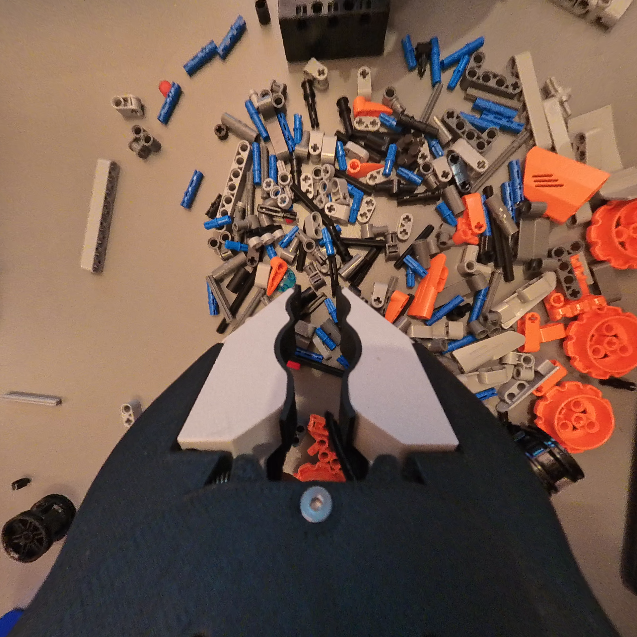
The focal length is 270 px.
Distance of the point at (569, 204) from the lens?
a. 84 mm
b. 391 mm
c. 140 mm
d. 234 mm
c. 140 mm
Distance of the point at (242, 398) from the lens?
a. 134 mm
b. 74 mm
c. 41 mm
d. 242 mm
b. 74 mm
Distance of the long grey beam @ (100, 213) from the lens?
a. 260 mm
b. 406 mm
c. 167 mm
c. 167 mm
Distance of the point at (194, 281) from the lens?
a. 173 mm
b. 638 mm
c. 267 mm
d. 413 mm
a. 173 mm
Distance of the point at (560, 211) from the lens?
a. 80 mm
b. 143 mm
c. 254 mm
b. 143 mm
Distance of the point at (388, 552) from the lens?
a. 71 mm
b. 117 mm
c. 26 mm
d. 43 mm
d. 43 mm
